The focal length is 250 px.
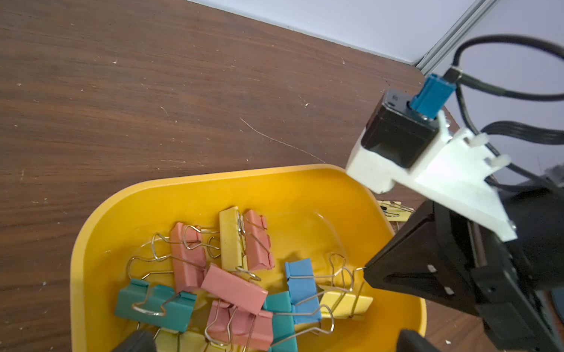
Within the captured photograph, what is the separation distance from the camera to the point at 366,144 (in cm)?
14.2

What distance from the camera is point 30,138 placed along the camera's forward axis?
0.701 ft

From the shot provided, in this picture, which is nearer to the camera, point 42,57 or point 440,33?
point 42,57

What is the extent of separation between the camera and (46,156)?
21.2 centimetres

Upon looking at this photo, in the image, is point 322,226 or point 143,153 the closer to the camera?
point 143,153

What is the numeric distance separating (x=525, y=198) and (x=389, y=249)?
0.09 meters

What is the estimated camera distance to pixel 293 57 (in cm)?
46.1

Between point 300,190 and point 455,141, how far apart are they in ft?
0.49

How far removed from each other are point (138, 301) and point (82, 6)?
1.158 ft

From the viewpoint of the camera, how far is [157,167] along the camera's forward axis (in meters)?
0.25

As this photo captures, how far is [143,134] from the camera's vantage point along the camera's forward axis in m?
0.26

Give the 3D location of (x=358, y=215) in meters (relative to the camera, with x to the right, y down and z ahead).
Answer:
(0.081, 0.040, 0.266)

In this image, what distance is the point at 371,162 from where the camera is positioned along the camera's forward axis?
0.14 metres

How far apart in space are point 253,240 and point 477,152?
0.562ft

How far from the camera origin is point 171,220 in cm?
20.2

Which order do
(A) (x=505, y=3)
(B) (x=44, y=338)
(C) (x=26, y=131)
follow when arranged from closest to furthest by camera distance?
(B) (x=44, y=338), (C) (x=26, y=131), (A) (x=505, y=3)

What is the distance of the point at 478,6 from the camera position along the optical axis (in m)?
0.60

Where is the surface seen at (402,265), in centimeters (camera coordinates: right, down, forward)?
(9.2, 6.5, 19.2)

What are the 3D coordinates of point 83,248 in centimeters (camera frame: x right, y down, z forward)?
(-11.1, 3.8, 13.4)

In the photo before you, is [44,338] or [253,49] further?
[253,49]

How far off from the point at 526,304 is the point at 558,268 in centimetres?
2.5

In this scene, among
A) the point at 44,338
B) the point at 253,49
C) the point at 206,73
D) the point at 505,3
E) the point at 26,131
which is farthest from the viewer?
the point at 505,3

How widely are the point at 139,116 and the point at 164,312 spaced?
0.637ft
